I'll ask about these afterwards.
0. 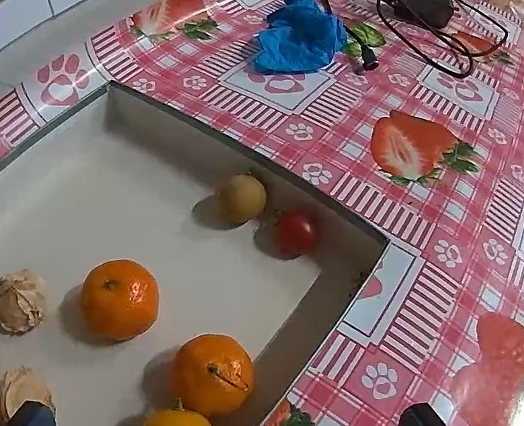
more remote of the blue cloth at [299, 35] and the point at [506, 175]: the blue cloth at [299, 35]
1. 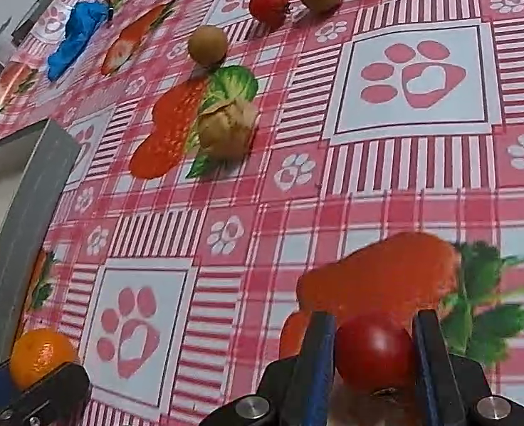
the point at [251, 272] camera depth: 17.3 cm
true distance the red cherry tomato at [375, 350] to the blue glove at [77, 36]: 47.5 cm
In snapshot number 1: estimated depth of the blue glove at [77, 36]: 44.1 cm
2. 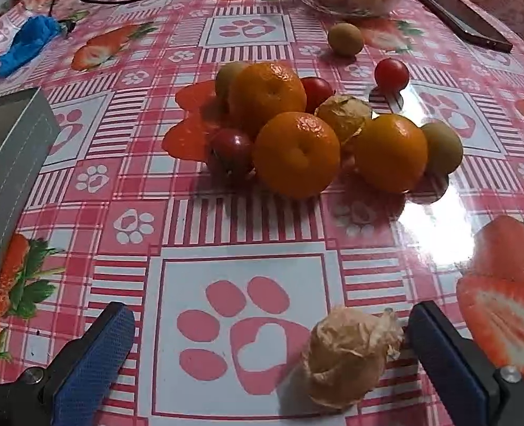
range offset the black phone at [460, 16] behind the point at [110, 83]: 7.2 cm
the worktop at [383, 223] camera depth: 13.3 cm
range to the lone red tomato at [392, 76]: 17.4 cm
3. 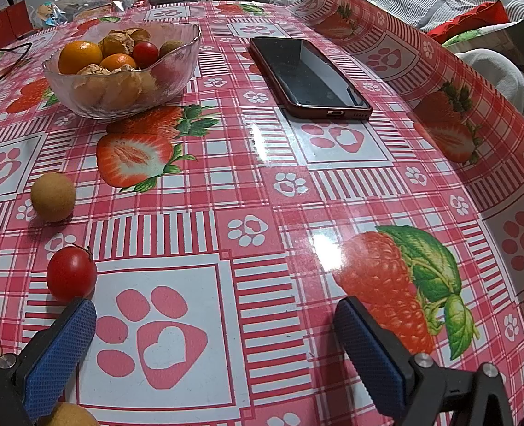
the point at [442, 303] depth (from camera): 12.5 cm
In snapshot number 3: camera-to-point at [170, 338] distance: 10.0 cm
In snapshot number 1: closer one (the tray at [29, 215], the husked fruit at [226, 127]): the husked fruit
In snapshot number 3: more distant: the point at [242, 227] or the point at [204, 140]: the point at [204, 140]
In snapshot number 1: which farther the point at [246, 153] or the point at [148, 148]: the point at [148, 148]
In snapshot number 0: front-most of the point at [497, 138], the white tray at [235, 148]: the white tray at [235, 148]
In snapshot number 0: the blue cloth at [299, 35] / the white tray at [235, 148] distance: 18.5 cm
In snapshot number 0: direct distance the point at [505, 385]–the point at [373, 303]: 9.3 cm
